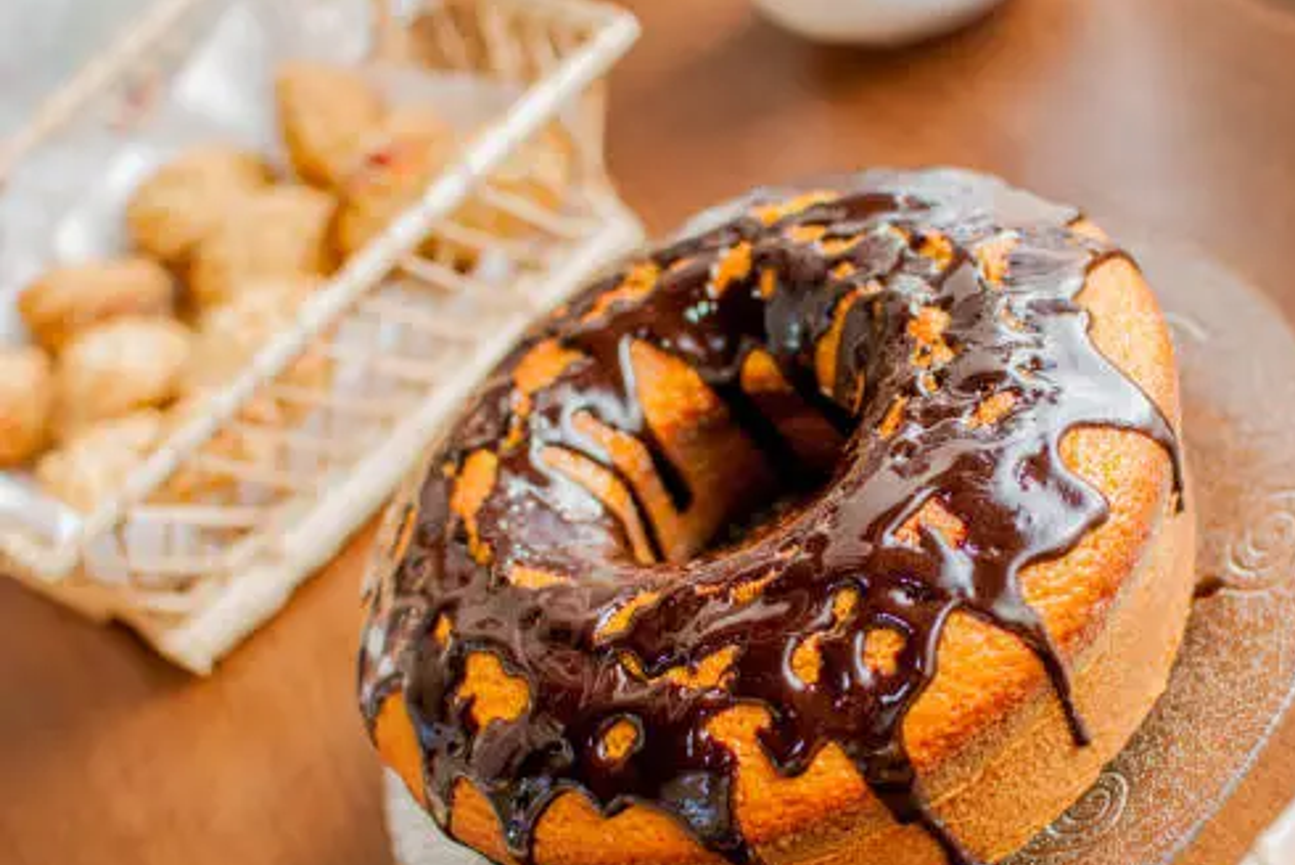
the cookie at 93,297 size along longest axis:
56 millimeters.
farther from camera (the cookie at 93,297 vs the bundt cake at 796,567):
The cookie.
